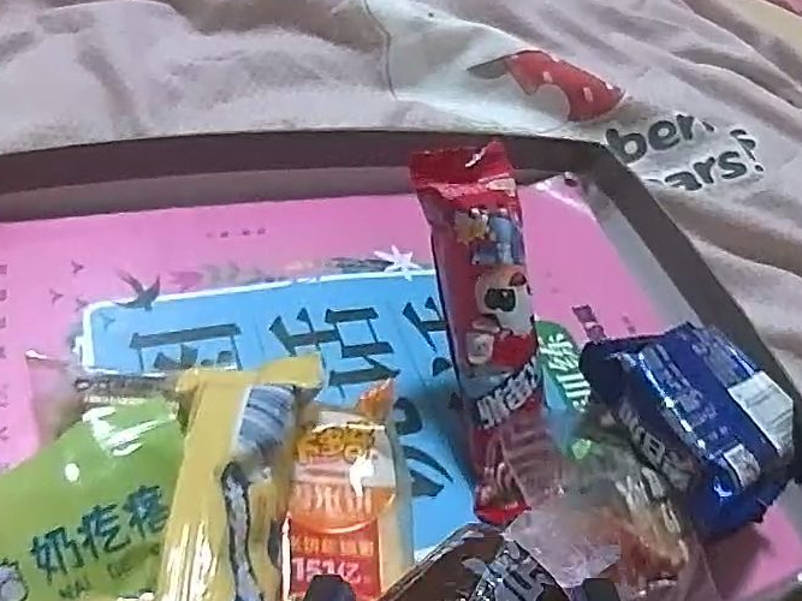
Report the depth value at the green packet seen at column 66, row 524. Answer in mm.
155 mm
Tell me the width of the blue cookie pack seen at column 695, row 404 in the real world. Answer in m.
0.061 m
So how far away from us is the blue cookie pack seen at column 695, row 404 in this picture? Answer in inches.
8.2 in
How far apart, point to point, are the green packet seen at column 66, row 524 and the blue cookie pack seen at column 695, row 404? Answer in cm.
17.1 cm
